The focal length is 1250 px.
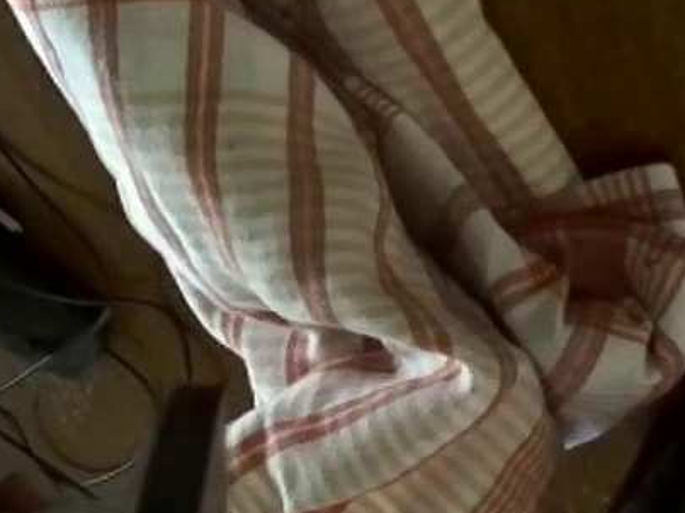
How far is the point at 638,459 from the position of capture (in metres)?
0.40

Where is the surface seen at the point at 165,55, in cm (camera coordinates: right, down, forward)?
(-4.7, -5.3, 33.1)

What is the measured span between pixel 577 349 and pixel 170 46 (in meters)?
0.14

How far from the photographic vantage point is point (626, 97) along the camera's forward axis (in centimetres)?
34.6

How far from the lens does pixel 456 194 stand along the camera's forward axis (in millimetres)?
352

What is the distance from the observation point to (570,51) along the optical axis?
0.35m

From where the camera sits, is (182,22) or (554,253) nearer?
(182,22)

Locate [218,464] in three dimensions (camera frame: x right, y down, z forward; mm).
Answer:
(-14, 24, 141)

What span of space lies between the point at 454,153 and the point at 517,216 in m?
0.03

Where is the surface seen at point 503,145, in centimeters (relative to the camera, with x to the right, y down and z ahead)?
(4.5, -3.1, 35.3)

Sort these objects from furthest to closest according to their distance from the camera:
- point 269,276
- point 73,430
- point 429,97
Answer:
point 73,430
point 429,97
point 269,276

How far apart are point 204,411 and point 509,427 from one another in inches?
8.37

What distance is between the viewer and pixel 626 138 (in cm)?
35.3

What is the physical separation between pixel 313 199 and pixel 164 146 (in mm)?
44

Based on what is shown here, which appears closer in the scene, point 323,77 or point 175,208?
point 175,208

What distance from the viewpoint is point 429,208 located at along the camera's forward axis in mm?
362

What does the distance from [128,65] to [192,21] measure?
0.02 meters

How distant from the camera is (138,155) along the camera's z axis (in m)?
0.34

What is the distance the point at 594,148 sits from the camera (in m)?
0.36

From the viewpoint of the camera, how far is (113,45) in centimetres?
33.5

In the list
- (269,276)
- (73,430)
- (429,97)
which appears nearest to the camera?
(269,276)

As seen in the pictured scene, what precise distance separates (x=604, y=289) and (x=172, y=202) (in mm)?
124

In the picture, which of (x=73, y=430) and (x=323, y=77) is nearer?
(x=323, y=77)
